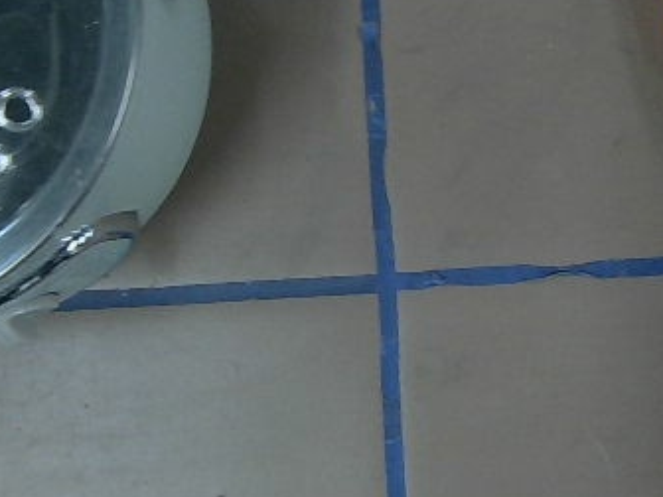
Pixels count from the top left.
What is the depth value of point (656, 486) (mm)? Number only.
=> 474
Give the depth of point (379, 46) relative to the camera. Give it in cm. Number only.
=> 46.5
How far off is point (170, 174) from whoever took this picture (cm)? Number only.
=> 40.5
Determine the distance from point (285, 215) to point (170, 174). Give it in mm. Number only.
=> 87
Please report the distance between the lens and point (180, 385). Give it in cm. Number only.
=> 49.0
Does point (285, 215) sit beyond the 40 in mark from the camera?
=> no
